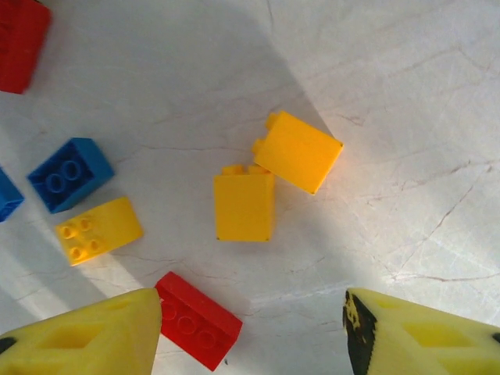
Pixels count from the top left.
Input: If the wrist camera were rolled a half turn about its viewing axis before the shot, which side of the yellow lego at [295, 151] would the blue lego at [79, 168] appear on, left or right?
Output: right
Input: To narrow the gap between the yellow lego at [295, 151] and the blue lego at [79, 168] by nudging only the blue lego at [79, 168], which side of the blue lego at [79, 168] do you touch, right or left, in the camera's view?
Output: left
